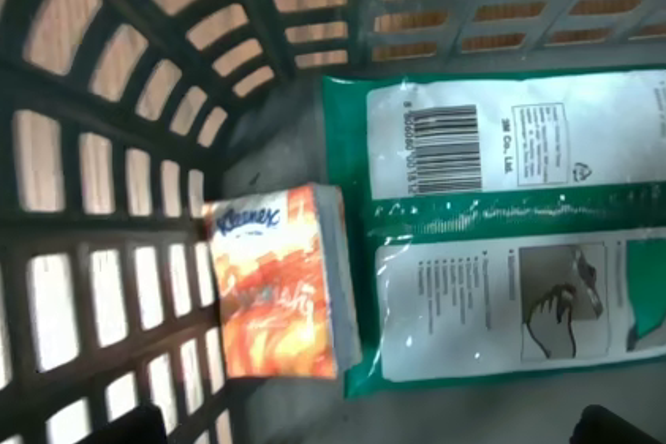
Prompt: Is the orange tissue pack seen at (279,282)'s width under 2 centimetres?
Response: No

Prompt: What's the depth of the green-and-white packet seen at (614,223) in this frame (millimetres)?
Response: 225 millimetres

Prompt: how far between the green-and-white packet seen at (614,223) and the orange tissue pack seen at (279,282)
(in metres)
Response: 0.147 metres

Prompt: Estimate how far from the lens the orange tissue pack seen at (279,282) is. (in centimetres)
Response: 19.7 centimetres

